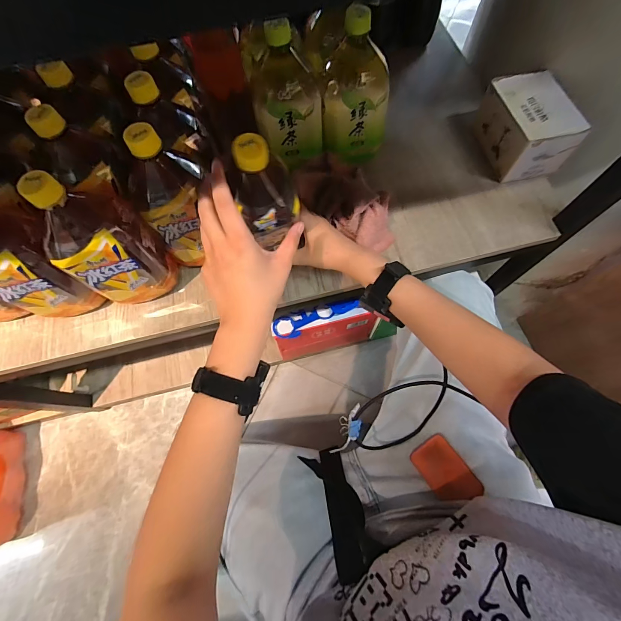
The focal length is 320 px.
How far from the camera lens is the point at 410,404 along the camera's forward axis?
48.4 centimetres

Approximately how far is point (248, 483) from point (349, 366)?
414 mm

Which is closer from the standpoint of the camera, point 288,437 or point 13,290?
point 13,290

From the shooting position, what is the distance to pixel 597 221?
737mm

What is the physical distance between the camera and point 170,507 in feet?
0.848

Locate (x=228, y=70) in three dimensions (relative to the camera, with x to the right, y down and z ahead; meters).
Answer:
(-0.151, -0.443, 0.582)

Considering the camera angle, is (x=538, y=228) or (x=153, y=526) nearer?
(x=153, y=526)

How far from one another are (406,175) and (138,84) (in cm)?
39.3

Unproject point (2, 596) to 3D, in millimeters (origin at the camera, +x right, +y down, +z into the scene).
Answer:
(-679, 630, 733)

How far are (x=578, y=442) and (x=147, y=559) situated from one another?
339mm

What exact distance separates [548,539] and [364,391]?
0.586 m

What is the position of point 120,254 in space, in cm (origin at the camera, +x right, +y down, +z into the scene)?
(-21.2, -6.3, 36.0)

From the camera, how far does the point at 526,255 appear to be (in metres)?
0.579

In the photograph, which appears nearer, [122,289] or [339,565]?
[339,565]

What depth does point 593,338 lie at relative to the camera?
0.662m

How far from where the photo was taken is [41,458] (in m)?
0.821

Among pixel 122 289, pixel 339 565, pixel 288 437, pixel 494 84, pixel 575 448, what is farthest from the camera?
pixel 288 437

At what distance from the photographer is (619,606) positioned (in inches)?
6.54

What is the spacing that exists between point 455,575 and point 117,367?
0.821 meters

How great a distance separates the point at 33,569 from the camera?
2.408 feet

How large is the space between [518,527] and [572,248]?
0.828 metres

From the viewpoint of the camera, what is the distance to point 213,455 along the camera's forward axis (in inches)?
10.79

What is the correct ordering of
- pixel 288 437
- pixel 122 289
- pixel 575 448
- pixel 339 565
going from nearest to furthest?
pixel 575 448
pixel 339 565
pixel 122 289
pixel 288 437
